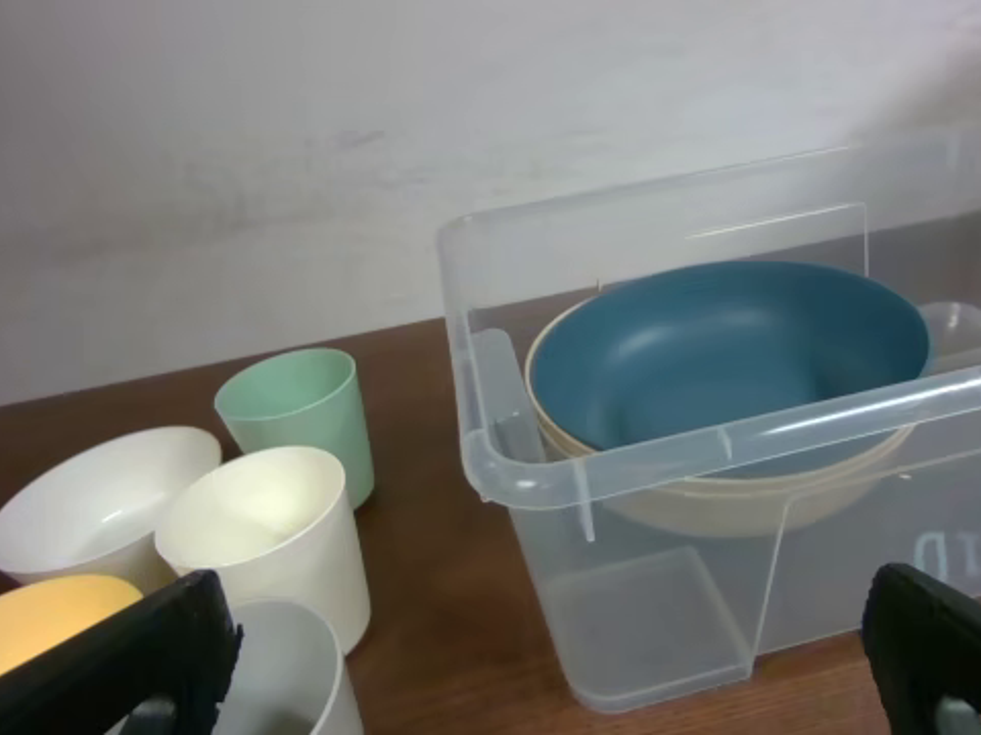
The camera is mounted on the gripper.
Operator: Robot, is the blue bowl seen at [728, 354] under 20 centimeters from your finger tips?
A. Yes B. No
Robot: B.
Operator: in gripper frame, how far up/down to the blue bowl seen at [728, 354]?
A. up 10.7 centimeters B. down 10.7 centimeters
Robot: B.
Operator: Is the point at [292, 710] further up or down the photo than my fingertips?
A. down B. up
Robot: A.
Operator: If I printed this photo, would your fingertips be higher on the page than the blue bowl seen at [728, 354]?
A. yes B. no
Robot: B.
